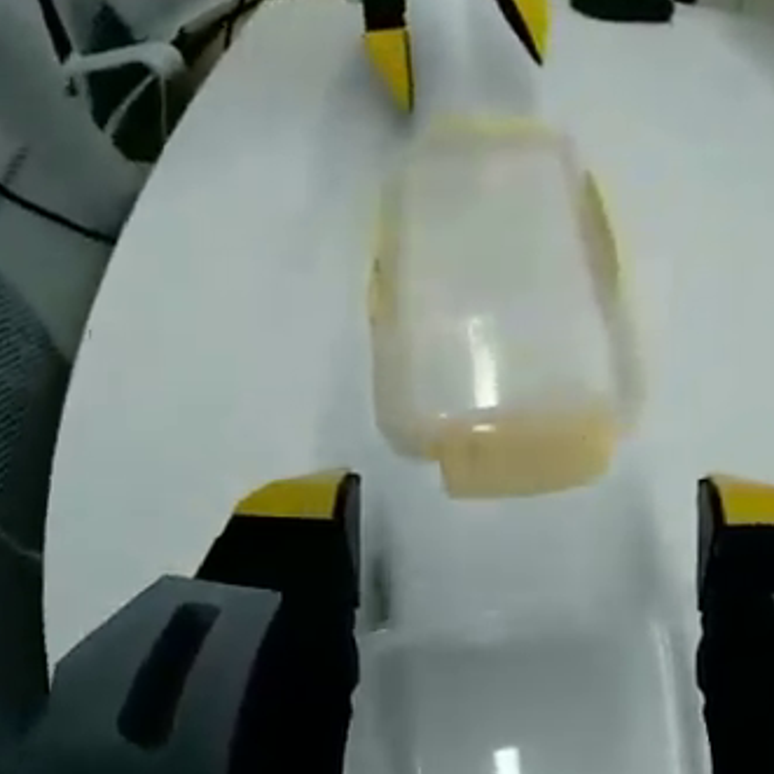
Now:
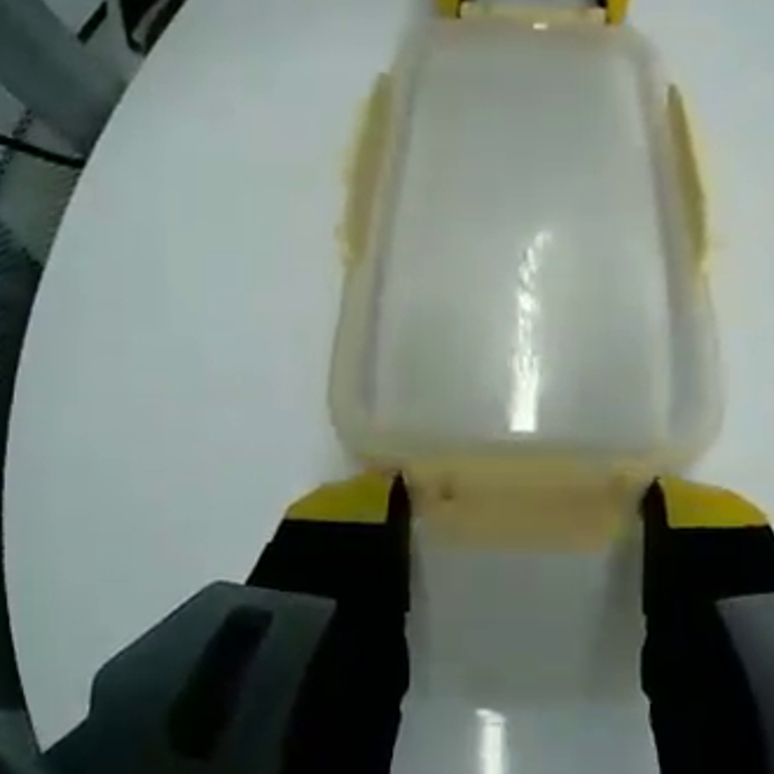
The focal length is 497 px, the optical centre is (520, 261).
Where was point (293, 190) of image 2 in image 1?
[305, 261]
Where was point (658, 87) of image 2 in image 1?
[578, 175]
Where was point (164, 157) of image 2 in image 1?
[190, 237]
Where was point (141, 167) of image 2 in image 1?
[169, 244]
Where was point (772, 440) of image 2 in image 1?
[681, 411]
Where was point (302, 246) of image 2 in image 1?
[318, 301]
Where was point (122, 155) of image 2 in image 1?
[149, 234]
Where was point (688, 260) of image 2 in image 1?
[600, 291]
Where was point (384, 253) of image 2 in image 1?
[382, 300]
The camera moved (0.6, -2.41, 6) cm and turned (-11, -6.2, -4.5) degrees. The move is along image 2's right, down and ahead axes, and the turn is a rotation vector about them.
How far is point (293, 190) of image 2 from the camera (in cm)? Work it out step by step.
In image 1: (305, 261)
Lens distortion: too large to triangulate
Depth ≈ 16.3 cm
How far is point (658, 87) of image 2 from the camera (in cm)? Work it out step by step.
In image 1: (578, 175)
Lens distortion: too large to triangulate
Depth ≈ 18.4 cm
